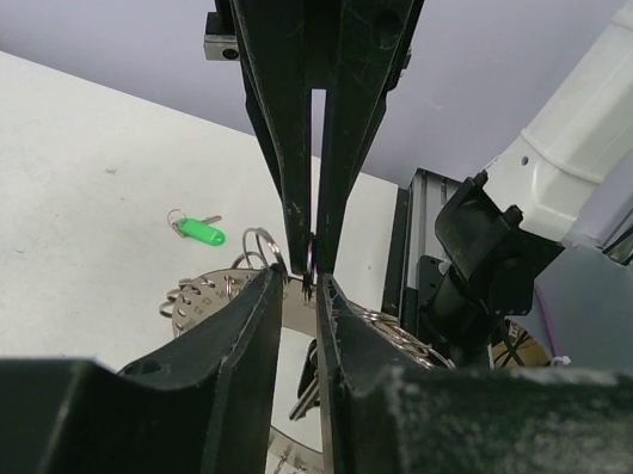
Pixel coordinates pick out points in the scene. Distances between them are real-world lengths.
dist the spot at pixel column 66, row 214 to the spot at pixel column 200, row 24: 34.1cm
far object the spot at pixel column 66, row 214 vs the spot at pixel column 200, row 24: the spot at pixel column 200, row 24
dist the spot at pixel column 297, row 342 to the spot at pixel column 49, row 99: 46.0cm
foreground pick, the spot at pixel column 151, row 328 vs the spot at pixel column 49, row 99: the spot at pixel column 151, row 328
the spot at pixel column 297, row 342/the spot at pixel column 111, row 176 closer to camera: the spot at pixel column 297, row 342
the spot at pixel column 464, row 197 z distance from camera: 37.3cm
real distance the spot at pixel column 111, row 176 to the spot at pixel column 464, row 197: 36.4cm
